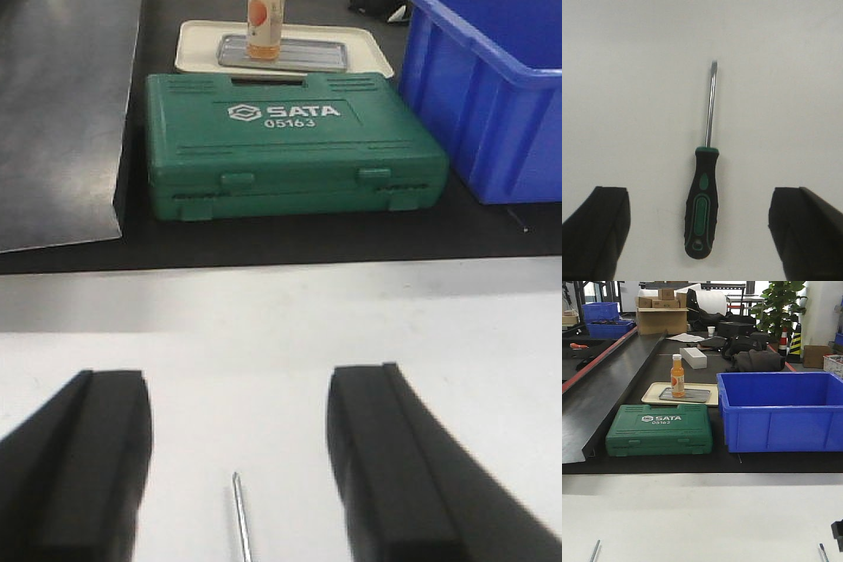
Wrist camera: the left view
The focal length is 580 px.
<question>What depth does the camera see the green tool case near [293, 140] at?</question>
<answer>Around 68 centimeters.</answer>
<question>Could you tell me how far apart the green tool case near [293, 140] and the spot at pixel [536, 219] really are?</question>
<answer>Around 32 centimeters.</answer>
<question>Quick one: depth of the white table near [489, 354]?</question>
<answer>Around 61 centimeters.</answer>
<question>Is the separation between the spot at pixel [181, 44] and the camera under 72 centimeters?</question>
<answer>No.</answer>
